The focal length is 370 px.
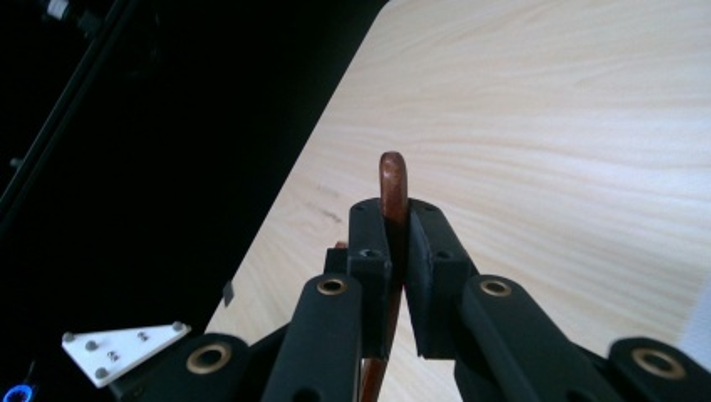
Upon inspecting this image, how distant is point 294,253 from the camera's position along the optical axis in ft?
1.447

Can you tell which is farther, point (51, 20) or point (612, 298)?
point (51, 20)

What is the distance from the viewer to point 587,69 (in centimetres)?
23.8

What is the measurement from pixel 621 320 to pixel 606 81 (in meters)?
0.146

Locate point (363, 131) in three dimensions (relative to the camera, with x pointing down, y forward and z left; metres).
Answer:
(-0.084, 0.442, -0.010)

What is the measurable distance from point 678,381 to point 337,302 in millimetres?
49

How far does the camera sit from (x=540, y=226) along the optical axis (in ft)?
0.707

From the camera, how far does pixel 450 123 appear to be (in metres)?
0.323

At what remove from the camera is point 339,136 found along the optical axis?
486 mm

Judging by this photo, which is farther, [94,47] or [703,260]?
[94,47]

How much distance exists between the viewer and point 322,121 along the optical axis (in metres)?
0.560

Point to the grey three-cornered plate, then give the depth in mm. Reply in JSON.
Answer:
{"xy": [121, 350], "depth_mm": 261}

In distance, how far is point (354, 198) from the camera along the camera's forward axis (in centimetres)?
39.0

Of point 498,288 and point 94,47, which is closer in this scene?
point 498,288

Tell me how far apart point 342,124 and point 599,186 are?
0.346 meters

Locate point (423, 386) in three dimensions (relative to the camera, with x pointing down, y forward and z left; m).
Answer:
(0.117, 0.229, -0.043)

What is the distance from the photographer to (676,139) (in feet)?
0.592

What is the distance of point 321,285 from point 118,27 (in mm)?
1068
